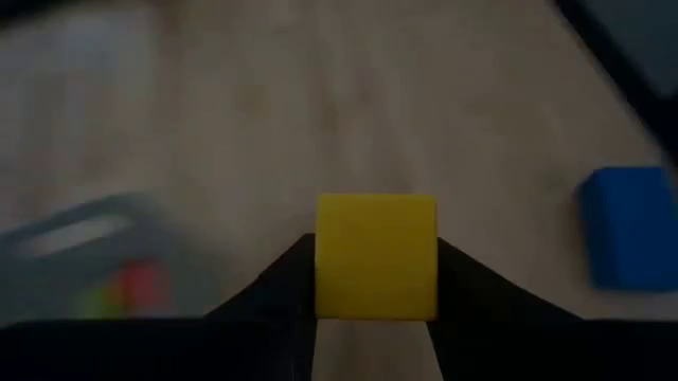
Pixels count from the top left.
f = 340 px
[INFO] sensor-to-yellow cube at pixel (376,270) distance: 79 mm
[INFO] distance camera to the spot at (444,191): 221 mm
[INFO] range to the spot at (417,126): 244 mm
[INFO] distance camera to the spot at (496,53): 255 mm
[INFO] the spot at (348,241) distance to camera: 81 mm
[INFO] measured distance the yellow cube at pixel (376,270) to the spot at (348,241): 9 mm
[INFO] straight-line distance the spot at (496,53) to the spot at (480,66): 17 mm
